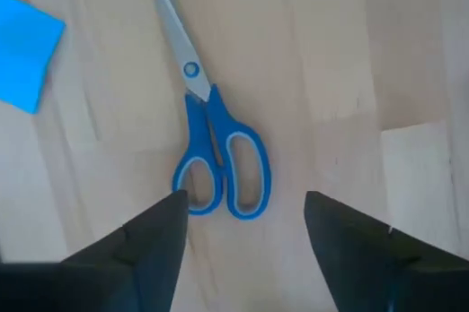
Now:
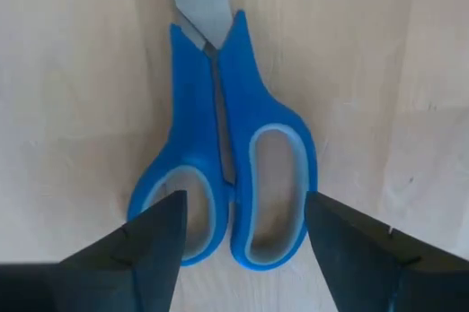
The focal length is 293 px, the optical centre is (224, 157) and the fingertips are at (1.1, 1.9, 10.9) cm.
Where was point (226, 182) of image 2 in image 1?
[218, 165]
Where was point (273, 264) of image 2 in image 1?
[253, 214]
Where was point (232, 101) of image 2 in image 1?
[214, 123]
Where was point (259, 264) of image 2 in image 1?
[245, 214]
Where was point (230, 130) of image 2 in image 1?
[215, 136]
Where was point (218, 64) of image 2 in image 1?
[206, 107]
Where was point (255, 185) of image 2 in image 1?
[234, 168]
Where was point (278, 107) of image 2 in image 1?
[238, 124]
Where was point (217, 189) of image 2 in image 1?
[214, 170]
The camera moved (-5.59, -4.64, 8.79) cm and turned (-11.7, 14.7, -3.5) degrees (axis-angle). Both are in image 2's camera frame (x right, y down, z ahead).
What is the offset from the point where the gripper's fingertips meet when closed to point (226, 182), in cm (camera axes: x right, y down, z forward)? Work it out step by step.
Match in image 1: (218, 165)
Lens distortion: small
With the camera's turn undone = (218, 165) rotated by (11.7, -14.7, 3.5) degrees = (141, 101)
Shift in x = 141 - 226 = -85 px
Pixels from centre = 141 - 224 = -83 px
Depth = (focal length × move right - pixels from centre × move ahead) / shift = (293 × (-5.59) - (-83) × 8.79) / (-85) = (-1637.87 - (-729.57)) / (-85) = -908.3 / (-85) = 10.7 cm
Right of the camera = (x - centre x) × depth / focal length = (226 - 224) × 10.7 / 293 = 0.1 cm
Down from the camera = (y - centre y) × depth / focal length = (182 - 157) × 10.7 / 293 = 0.9 cm
Offset = (right, down, depth) - fingertips = (0.1, 0.9, 10.7) - (1.1, 1.9, 10.9) = (-1.0, -1.0, -0.2) cm
If I closed now, would that point be between the fingertips? yes
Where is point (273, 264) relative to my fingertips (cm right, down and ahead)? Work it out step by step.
Match in image 1: (253, 214)
Lens distortion: small
With the camera's turn undone = (253, 214) rotated by (11.7, -14.7, 3.5) degrees = (176, 153)
Shift in y = 153 - 264 = -111 px
Pixels from centre = 153 - 157 = -4 px
Depth = (focal length × move down - pixels from centre × move ahead) / shift = (293 × (-4.64) - (-4) × 8.79) / (-111) = (-1359.52 - (-35.16)) / (-111) = -1324.36 / (-111) = 11.9 cm
Right of the camera = (x - centre x) × depth / focal length = (273 - 224) × 11.9 / 293 = 2.0 cm
Down from the camera = (y - centre y) × depth / focal length = (264 - 157) × 11.9 / 293 = 4.3 cm
Offset = (right, down, depth) - fingertips = (2.0, 4.3, 11.9) - (1.1, 1.9, 10.9) = (0.9, 2.4, 1.0) cm
If I closed now, would that point be between the fingertips? no
